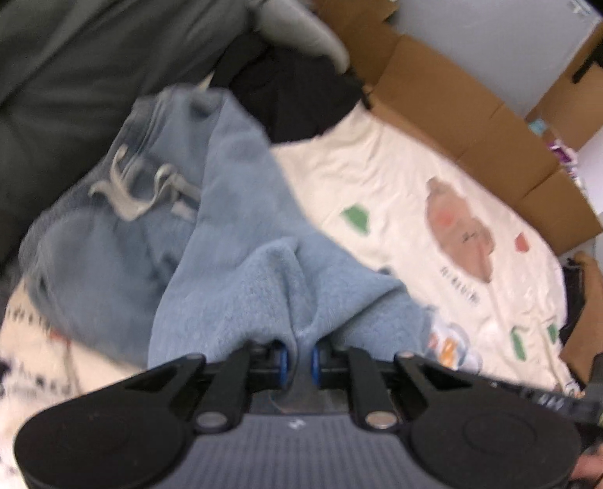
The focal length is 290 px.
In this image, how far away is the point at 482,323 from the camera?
42.5 cm

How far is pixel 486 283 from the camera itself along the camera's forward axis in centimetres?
47.5

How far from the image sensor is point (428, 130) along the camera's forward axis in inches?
26.98

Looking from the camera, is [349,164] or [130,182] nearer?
[130,182]

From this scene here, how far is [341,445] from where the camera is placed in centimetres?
5.0

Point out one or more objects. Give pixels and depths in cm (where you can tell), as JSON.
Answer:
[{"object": "pale drawstring", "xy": [128, 204], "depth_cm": 31.6}, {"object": "cream bed sheet", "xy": [397, 195], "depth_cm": 50.2}, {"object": "white fluffy blanket", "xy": [10, 382]}]

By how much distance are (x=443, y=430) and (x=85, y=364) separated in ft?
1.057

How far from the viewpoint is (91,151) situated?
309 mm

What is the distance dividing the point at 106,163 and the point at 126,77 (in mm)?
128

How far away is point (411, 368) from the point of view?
0.081m

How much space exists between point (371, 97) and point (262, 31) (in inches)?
15.36

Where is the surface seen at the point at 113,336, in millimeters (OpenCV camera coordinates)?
(-178, 84, 221)

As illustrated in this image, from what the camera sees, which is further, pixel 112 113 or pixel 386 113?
pixel 386 113

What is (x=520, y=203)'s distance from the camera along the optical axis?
644 millimetres

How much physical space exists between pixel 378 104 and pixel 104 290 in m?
0.740

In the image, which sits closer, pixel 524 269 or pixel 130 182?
pixel 130 182

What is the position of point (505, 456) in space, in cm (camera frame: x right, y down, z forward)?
(4.4, 4.4, 3.6)

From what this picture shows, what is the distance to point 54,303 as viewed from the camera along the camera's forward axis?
210 mm
